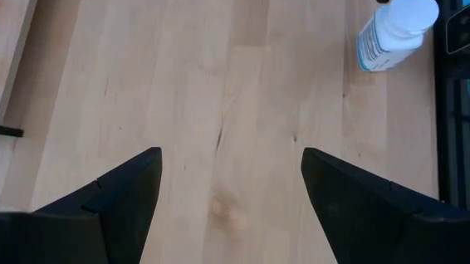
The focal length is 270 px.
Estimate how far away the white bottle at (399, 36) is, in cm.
25.5
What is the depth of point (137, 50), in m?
0.372
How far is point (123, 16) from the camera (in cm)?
38.8
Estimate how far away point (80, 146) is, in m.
0.357
